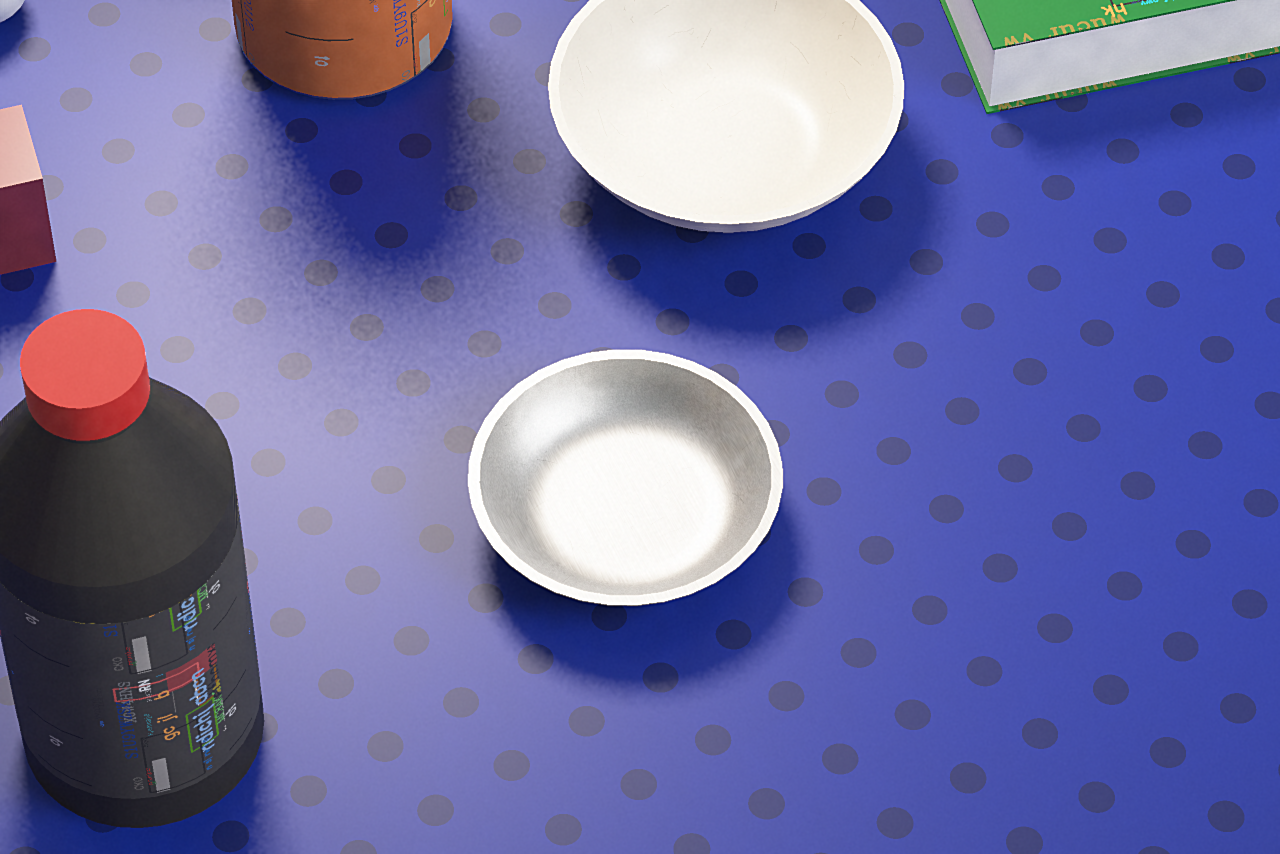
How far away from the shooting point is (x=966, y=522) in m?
1.221

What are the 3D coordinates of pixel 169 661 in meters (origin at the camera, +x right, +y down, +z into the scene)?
(-0.119, 0.059, 1.104)

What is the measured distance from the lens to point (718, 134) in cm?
130.0

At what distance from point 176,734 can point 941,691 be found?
210mm

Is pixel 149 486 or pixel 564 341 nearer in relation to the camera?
pixel 149 486

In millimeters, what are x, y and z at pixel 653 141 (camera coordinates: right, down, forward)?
(4, -85, 1298)

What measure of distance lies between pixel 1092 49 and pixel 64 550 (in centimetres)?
38.8

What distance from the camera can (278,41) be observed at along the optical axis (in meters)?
1.293

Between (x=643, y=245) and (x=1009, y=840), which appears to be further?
(x=643, y=245)

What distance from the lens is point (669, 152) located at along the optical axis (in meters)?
1.296

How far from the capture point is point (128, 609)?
1080 millimetres

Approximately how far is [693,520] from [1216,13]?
0.233 m

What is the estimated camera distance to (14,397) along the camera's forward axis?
4.090 feet

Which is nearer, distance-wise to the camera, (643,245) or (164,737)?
(164,737)

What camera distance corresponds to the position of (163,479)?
1.068 m

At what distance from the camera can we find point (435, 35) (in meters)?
1.309

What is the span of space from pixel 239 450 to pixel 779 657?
0.166 meters
